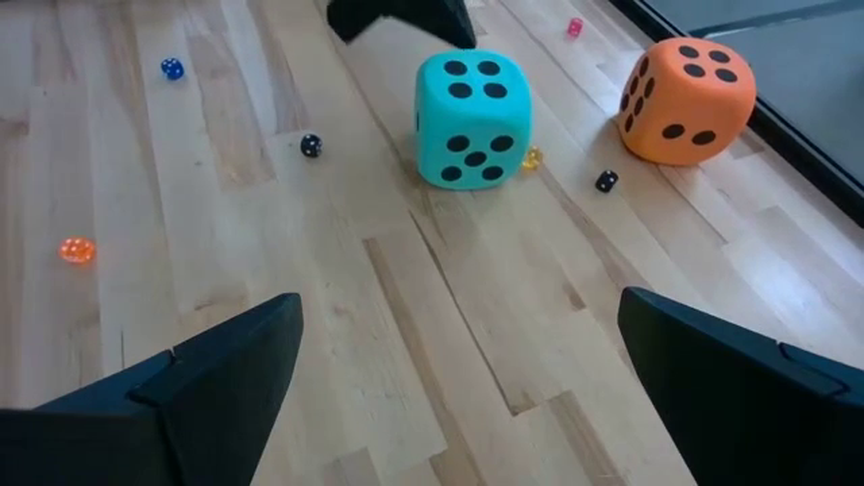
Q1. Counting pixel columns from the left edge, does the orange-red die located at x=76, y=247 sit in a lower-numbered column than the orange die located at x=689, y=100?
A1. Yes

Q2. If the orange die located at x=689, y=100 rolls and bumps the orange-red die located at x=76, y=247, does the orange-red die located at x=76, y=247 get pushed left or right as the camera sees it?
A2. Left

Q3. Scanning the photo from top to bottom, do you reach the orange-red die located at x=76, y=247 before the orange die located at x=689, y=100?
A3. No

